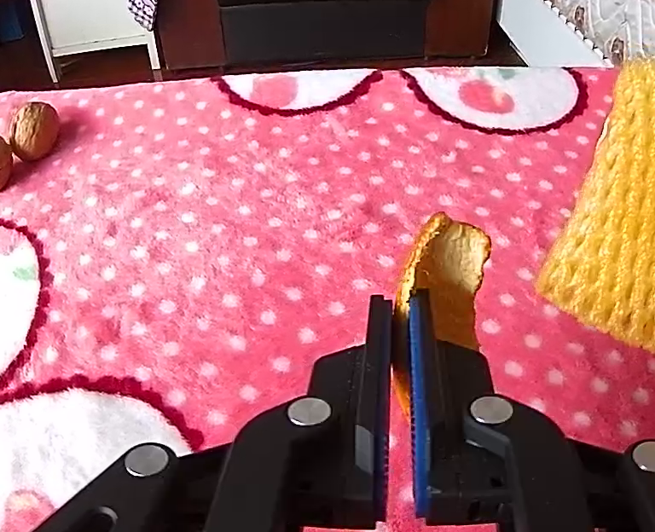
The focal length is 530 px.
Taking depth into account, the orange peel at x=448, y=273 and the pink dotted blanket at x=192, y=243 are 0.152 m apart.
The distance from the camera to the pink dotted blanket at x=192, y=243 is 0.243 m.
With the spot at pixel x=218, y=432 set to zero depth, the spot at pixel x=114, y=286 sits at 0.046 m.
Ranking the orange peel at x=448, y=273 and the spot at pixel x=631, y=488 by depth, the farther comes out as the orange peel at x=448, y=273.
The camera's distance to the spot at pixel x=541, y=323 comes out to 0.202 m.
